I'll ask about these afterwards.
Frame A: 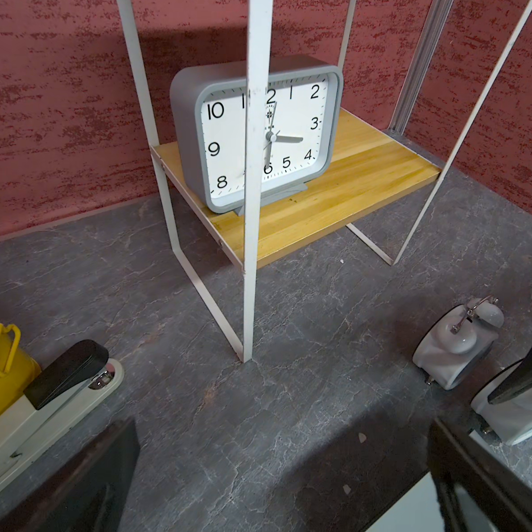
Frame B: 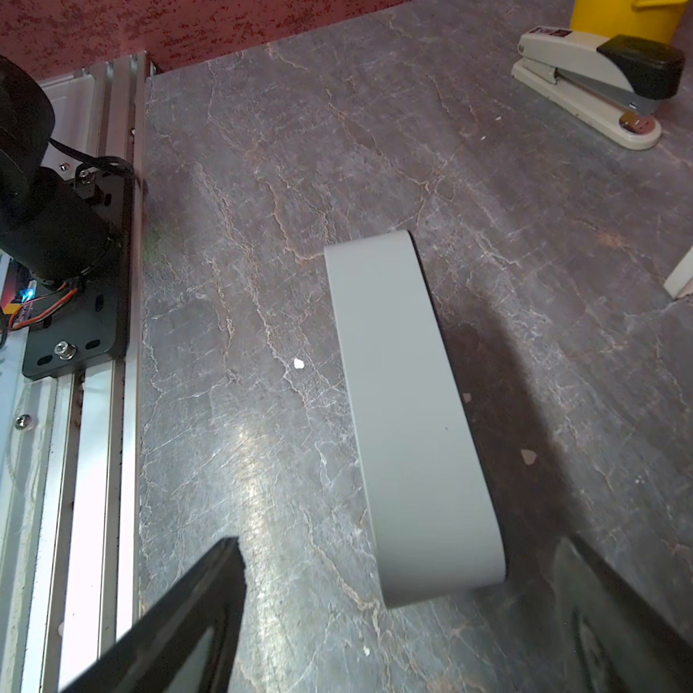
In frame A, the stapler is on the left.
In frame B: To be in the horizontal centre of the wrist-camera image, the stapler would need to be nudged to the left.
